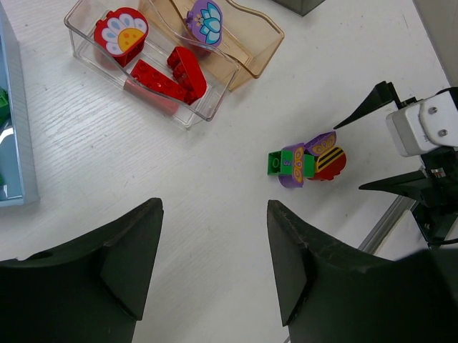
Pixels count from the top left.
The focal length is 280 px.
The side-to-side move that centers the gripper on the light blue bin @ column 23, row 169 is 15.7 cm to the left.
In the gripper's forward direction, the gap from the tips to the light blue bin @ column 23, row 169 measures 6.2 cm.
